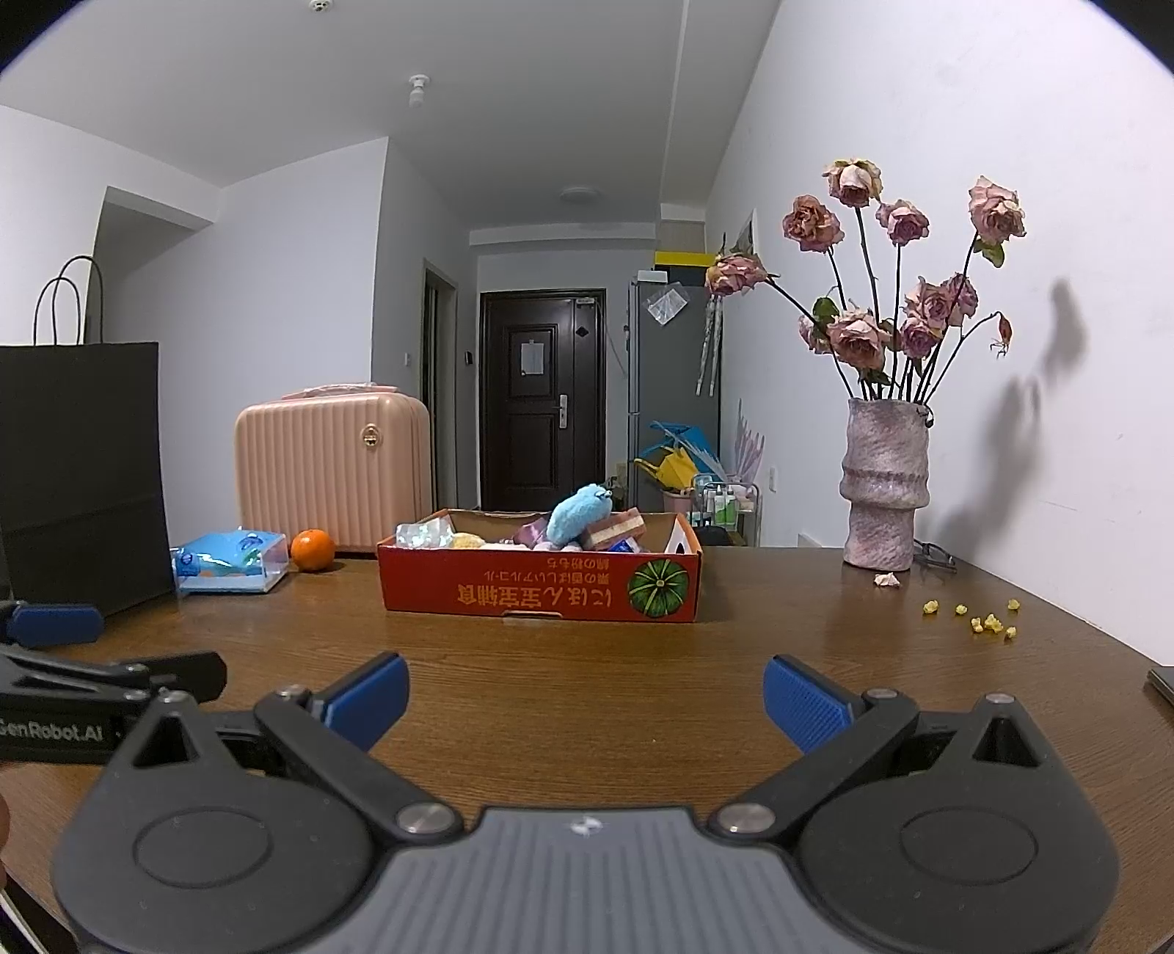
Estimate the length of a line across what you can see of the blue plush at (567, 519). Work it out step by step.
True span ≈ 8.4 cm
Edge pixels: (546, 535), (608, 492)
Apparent span = √((608 - 546)² + (535 - 492)²) = 75 px
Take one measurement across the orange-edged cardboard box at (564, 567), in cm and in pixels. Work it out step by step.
True span ≈ 32.3 cm
Edge pixels: (378, 567), (701, 567)
Apparent span = 701 - 378 = 323 px
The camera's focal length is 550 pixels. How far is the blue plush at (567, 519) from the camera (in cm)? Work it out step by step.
Distance = focal length · true span / apparent span = 550 · 8.4 / 75 = 61.6 cm
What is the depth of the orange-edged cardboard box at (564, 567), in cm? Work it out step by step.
Distance = focal length · true span / apparent span = 550 · 32.3 / 323 = 55.0 cm
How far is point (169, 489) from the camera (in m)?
2.962
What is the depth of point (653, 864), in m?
0.048
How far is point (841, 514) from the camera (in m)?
1.359
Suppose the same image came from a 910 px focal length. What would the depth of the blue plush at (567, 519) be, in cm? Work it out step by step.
Distance = focal length · true span / apparent span = 910 · 8.4 / 75 = 101.9 cm
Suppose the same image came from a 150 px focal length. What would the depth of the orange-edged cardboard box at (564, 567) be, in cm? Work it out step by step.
Distance = focal length · true span / apparent span = 150 · 32.3 / 323 = 15.0 cm
